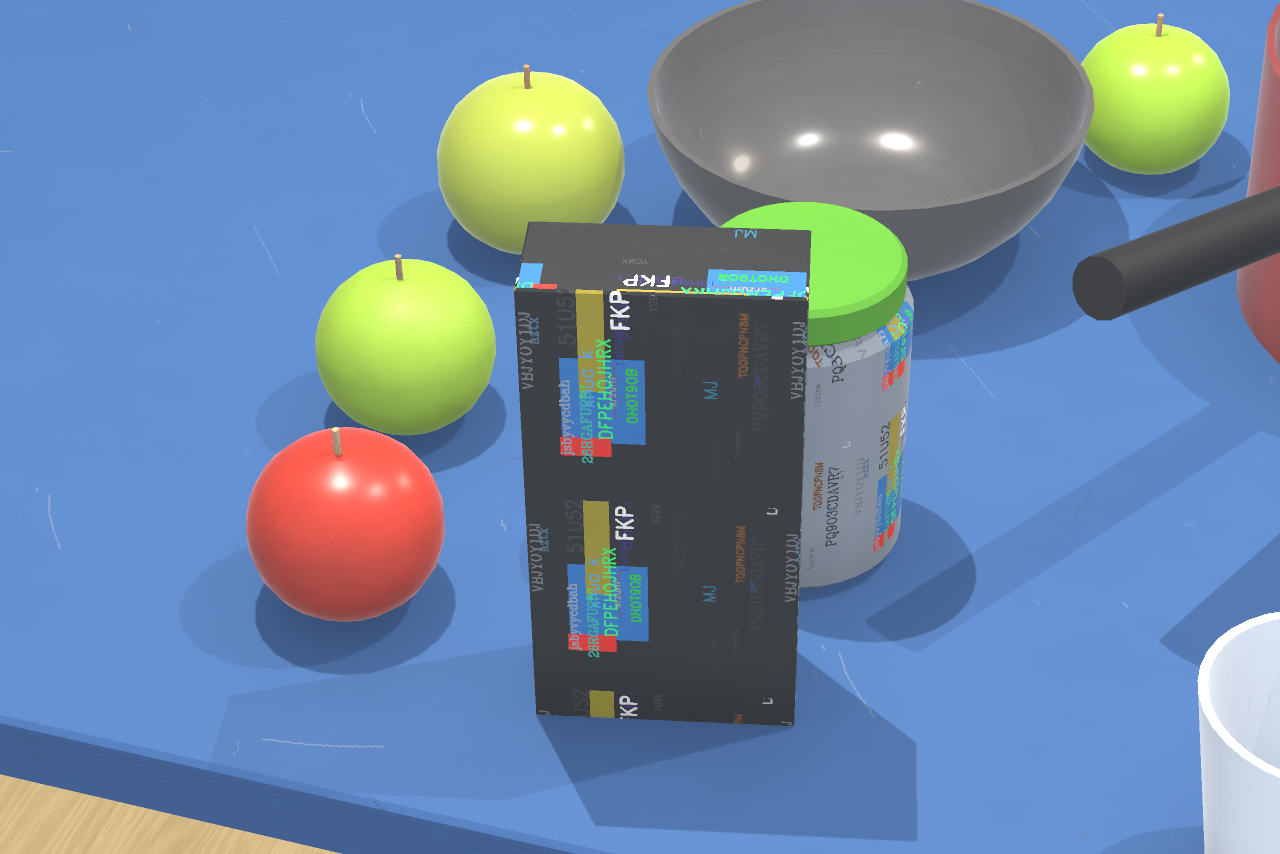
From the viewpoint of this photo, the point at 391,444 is eighty-nine centimetres away.
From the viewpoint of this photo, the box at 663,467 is eighty centimetres away.
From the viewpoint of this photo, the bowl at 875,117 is one hundred fourteen centimetres away.
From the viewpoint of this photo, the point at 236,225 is one hundred eleven centimetres away.
